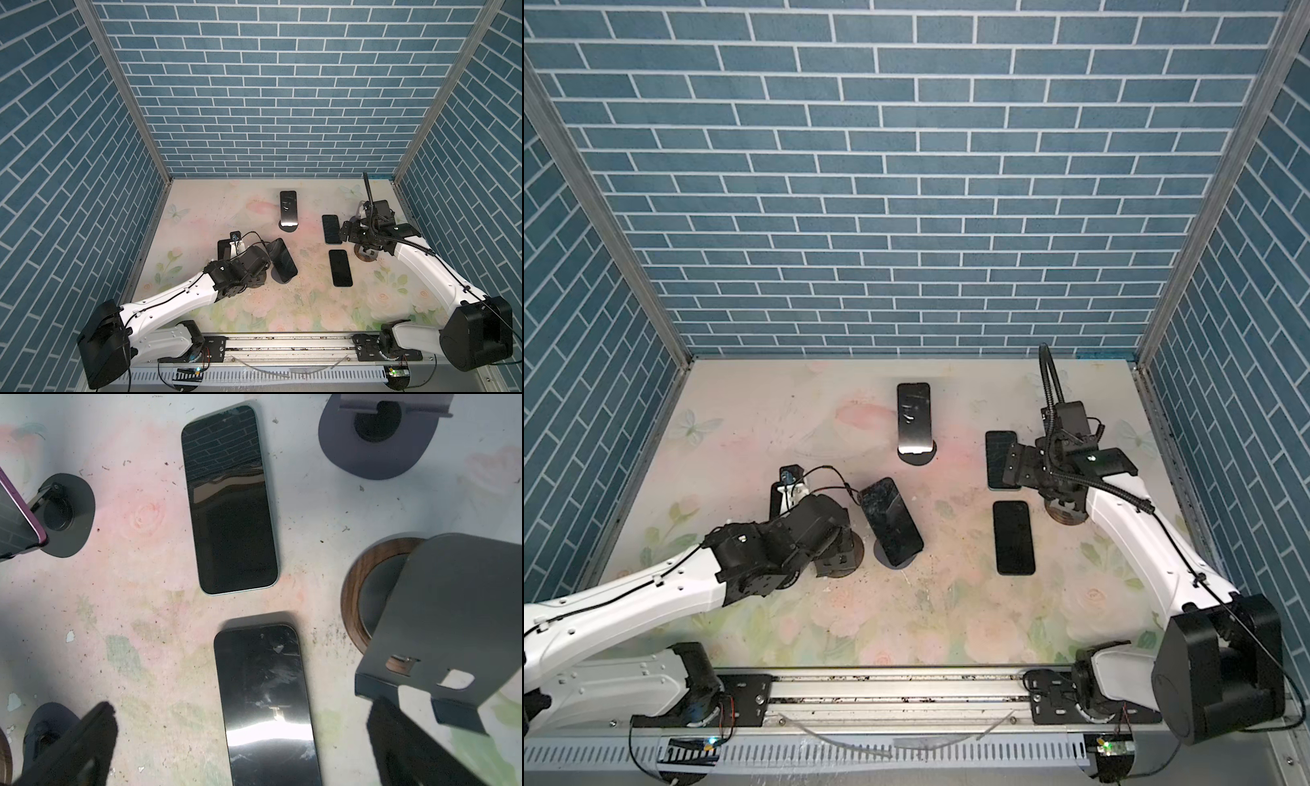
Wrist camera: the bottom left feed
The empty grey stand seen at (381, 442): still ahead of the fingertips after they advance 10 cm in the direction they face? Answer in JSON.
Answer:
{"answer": true}
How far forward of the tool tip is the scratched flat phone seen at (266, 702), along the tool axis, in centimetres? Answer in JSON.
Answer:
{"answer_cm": 8.4}
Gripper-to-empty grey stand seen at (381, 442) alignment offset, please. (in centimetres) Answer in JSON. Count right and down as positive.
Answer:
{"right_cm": 11.6, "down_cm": -6.7}
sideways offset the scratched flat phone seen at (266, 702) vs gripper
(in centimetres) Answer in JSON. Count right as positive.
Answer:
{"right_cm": 2.5}
